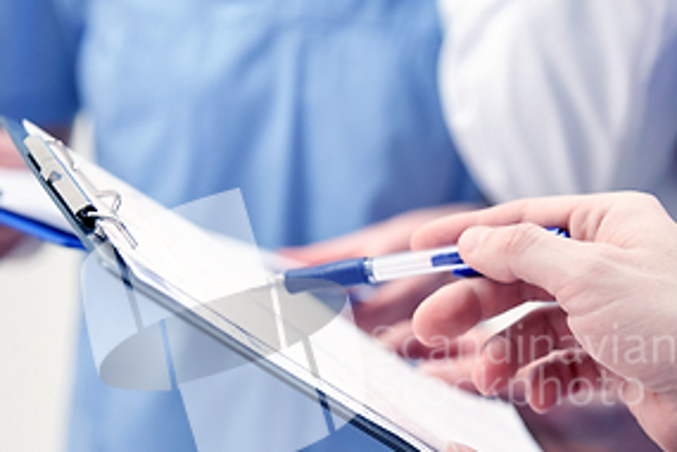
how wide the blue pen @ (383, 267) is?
1.0 cm
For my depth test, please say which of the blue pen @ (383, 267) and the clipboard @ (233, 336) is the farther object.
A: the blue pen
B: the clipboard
A: the blue pen
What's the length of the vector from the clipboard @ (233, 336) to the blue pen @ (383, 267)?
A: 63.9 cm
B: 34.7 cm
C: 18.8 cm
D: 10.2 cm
D: 10.2 cm
